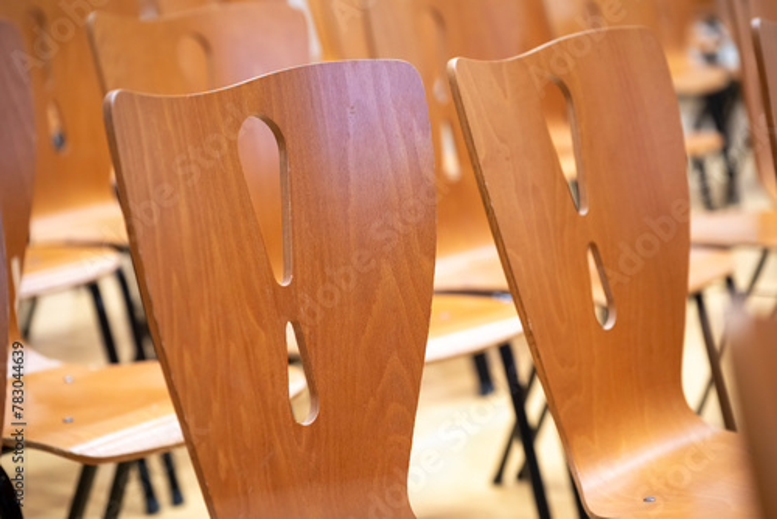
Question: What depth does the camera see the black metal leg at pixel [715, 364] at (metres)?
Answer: 2.54 m

